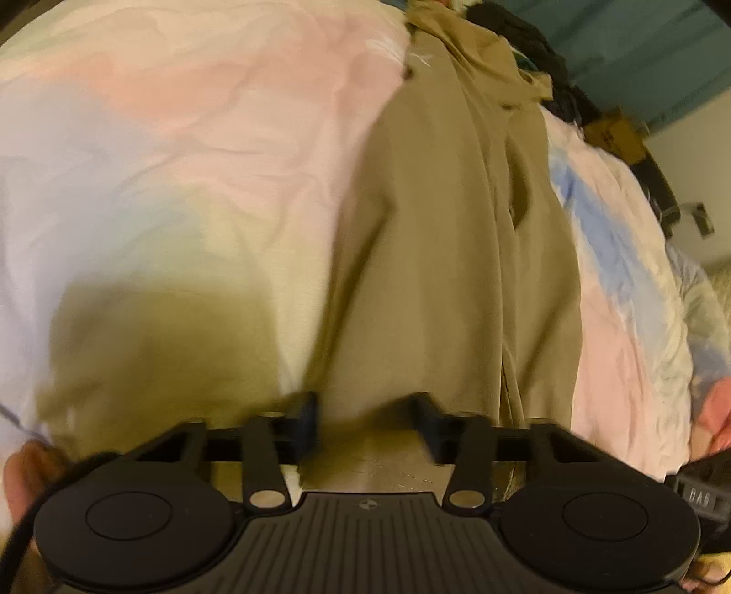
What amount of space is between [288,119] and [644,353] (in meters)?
0.570

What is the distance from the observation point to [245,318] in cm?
14.5

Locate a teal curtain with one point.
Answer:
(640, 50)

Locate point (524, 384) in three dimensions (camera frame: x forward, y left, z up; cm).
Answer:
(21.9, -10.6, -4.5)

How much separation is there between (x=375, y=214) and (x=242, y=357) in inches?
4.03

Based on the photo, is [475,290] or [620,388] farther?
[620,388]

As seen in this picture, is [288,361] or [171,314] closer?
[171,314]

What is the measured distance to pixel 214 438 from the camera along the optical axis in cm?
8.6

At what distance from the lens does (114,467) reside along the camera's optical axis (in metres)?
0.058

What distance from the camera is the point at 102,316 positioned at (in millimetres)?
111

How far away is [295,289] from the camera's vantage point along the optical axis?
0.535ft

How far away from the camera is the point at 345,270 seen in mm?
174

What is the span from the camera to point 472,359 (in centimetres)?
18.2

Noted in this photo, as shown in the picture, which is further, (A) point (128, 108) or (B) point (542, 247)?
(B) point (542, 247)

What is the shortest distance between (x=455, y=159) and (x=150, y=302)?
210 millimetres

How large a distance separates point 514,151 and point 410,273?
0.239 meters

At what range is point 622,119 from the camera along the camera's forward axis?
107.2 centimetres

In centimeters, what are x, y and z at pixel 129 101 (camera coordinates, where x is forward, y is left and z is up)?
(13.3, 14.6, 13.2)

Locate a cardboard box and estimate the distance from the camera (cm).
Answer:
[612,133], 114.7 cm
